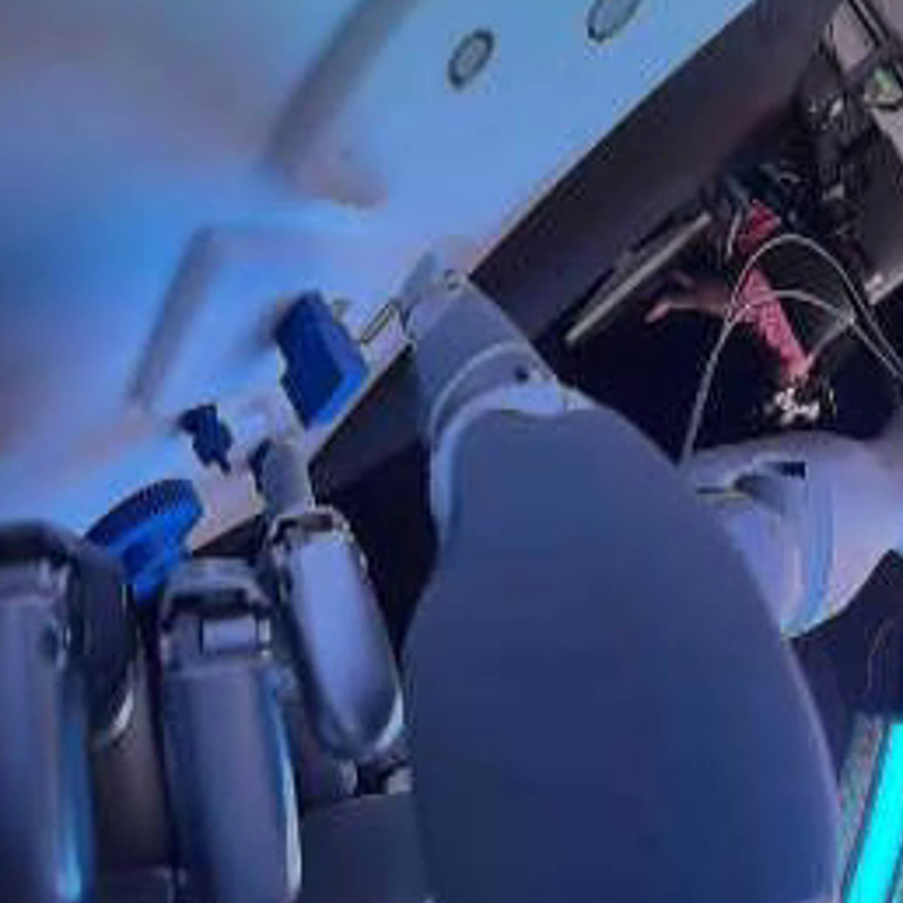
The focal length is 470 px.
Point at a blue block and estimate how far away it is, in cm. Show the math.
Pixel: (323, 365)
Edge pixels: (285, 374), (354, 340)
Size in the image = sqrt((354 - 285)^2 + (374 - 340)^2) = 77 px
Actual size ≈ 2.2 cm
Distance from the camera = focal length * actual size / size in the image = 470 * 2.2 / 77 = 13.4 cm
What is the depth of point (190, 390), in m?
0.124
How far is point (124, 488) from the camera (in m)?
0.152
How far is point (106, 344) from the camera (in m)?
0.091
